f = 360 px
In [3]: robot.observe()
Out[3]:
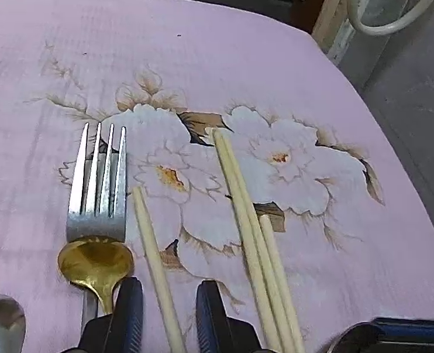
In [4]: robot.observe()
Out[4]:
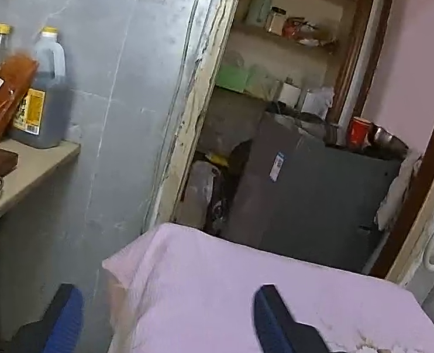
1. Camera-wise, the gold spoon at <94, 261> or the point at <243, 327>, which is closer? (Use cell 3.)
the point at <243, 327>
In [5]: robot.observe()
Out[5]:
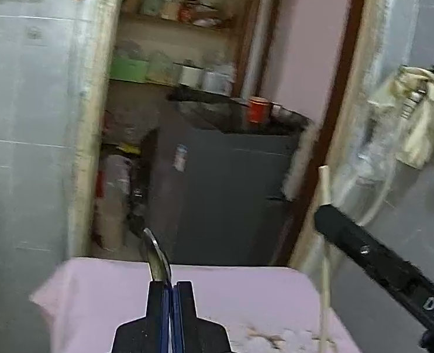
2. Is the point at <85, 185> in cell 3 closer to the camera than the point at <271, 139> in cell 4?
yes
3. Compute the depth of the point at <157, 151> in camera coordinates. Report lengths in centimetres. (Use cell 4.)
79.9 centimeters
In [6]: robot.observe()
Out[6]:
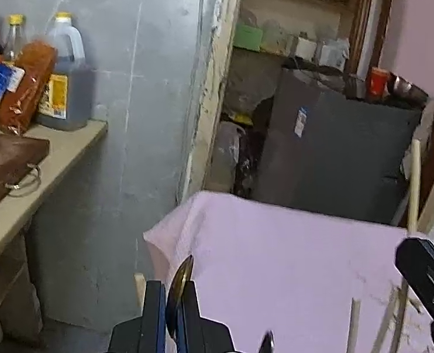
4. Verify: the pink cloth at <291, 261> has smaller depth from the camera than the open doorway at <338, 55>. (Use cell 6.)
yes
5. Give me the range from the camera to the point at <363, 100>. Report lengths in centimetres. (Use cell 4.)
183.2 centimeters
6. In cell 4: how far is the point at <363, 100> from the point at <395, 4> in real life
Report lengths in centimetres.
58.3 centimeters
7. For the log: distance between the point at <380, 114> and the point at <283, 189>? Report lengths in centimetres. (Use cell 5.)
64.1 centimeters
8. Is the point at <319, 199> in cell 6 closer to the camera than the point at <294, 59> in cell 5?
yes
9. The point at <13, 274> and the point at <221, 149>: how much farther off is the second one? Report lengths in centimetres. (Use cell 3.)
8.6 centimeters
